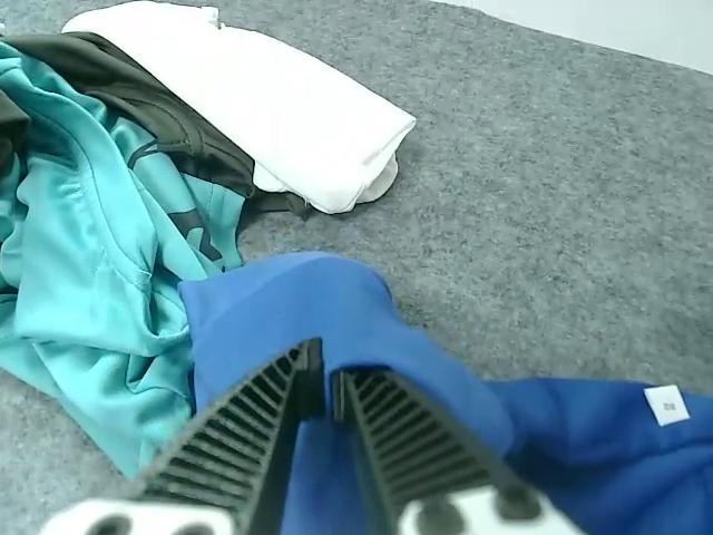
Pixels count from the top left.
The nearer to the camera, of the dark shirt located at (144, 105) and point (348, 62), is the dark shirt located at (144, 105).
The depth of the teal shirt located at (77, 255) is 23.3 cm.
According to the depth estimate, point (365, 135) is 27.2 cm from the camera.
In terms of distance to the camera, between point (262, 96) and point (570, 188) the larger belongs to point (570, 188).
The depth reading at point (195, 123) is 26.7 cm.
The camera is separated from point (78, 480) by 21.8 cm.
